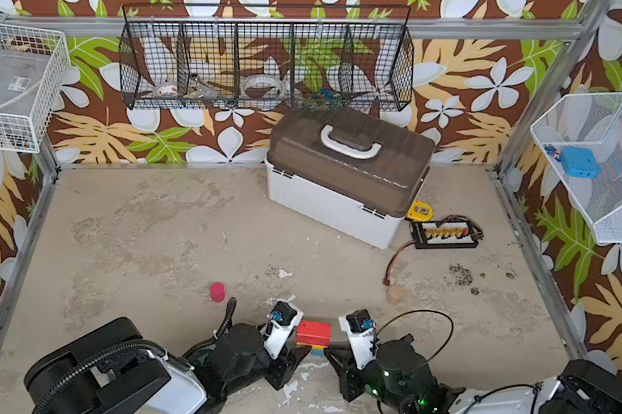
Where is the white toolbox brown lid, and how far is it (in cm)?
(353, 173), 96.4 cm
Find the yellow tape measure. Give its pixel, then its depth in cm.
(420, 211), 111.2 cm
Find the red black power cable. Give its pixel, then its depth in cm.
(385, 281), 100.9 cm
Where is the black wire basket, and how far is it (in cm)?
(181, 56), 98.0 cm
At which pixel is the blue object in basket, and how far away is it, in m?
(580, 162), 0.872 m
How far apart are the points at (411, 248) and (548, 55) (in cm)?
50.7
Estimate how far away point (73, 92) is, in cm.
108.8
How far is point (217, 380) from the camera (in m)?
0.708
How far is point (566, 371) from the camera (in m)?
0.510
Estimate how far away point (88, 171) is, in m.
1.244
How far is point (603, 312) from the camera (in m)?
0.923
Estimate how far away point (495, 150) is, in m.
1.238
